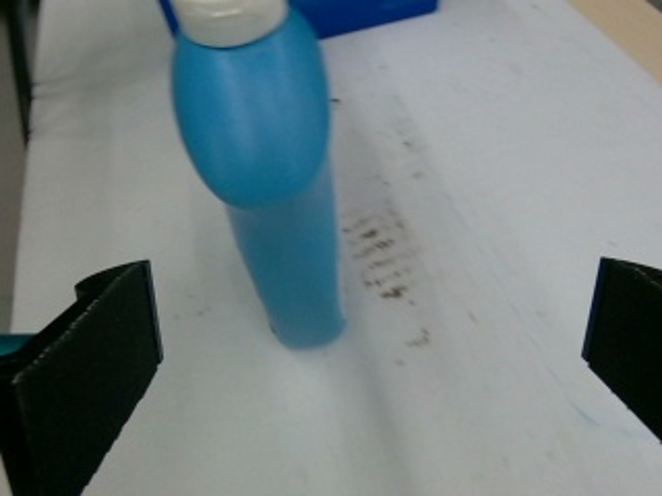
point <218, 25> distance to camera: 129mm
viewer distance to point <92, 393>: 72mm
distance camera to point <557, 472>: 220mm
d(point <615, 213>, point <218, 25>): 277mm
point <276, 435> camera distance: 237mm
